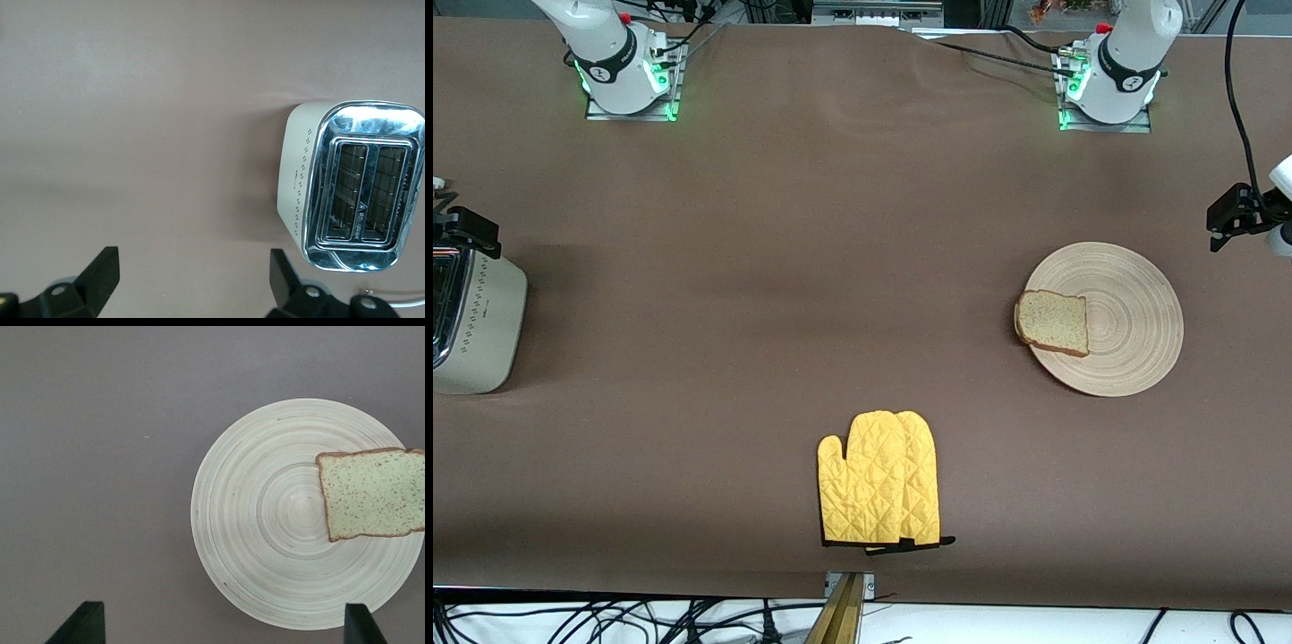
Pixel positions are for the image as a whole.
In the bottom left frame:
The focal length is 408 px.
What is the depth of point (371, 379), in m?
0.533
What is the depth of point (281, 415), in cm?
51.8
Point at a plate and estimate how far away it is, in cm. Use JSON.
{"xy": [270, 516], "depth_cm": 54.8}
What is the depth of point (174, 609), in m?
0.574
